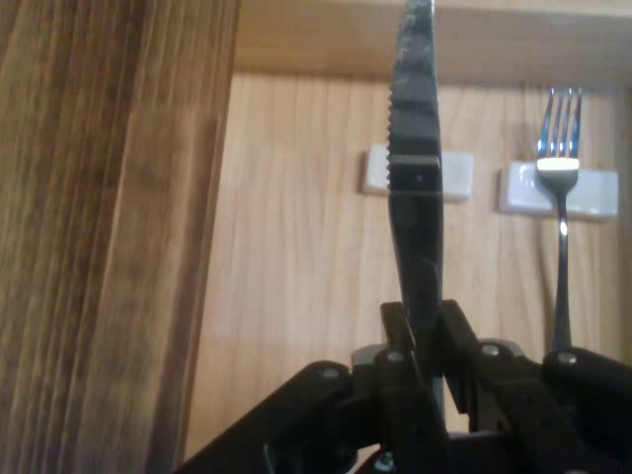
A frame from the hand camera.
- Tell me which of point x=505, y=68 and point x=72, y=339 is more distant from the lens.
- point x=505, y=68
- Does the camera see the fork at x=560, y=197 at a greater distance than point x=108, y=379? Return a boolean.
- true
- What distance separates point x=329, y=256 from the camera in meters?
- 0.416 meters
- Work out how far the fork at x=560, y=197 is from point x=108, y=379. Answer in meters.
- 0.303 meters
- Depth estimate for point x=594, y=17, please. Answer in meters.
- 0.366 meters
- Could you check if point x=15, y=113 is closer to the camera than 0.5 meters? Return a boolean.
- true
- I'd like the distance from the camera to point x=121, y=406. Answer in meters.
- 0.293 meters
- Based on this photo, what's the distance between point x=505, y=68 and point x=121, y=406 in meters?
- 0.331 meters
